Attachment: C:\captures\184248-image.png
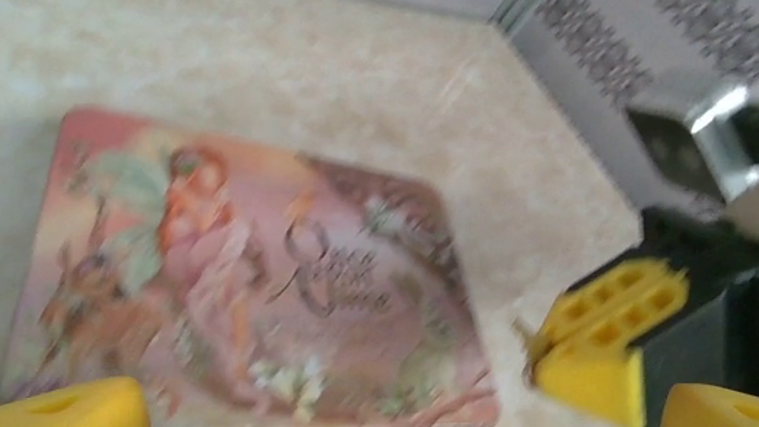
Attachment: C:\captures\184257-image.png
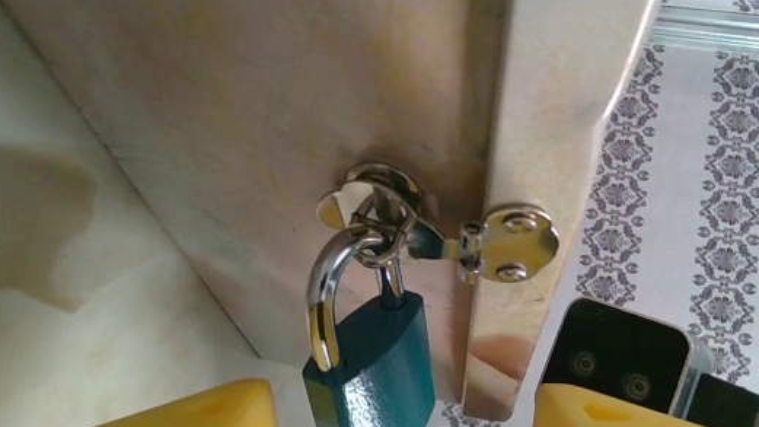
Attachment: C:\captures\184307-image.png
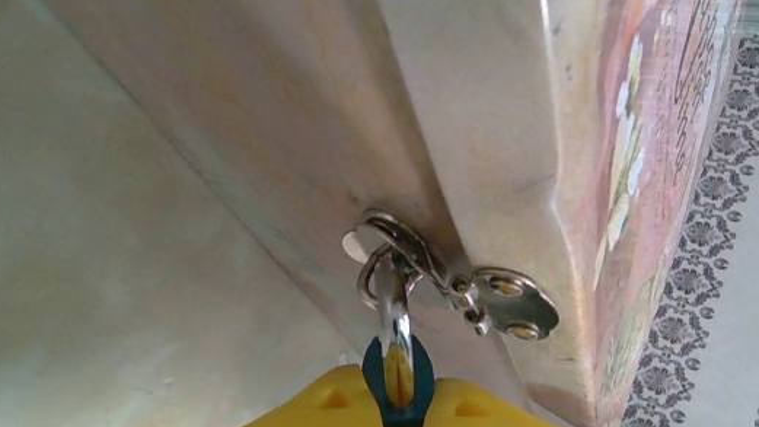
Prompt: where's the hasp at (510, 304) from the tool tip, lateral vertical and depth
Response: Right: 0.016m, up: 0.020m and forward: 0.002m.

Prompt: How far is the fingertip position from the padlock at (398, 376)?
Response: ~0.015m.

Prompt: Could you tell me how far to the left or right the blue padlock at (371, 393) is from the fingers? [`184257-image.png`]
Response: Left: 0.005m.

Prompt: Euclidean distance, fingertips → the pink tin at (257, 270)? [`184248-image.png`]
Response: ~0.224m.

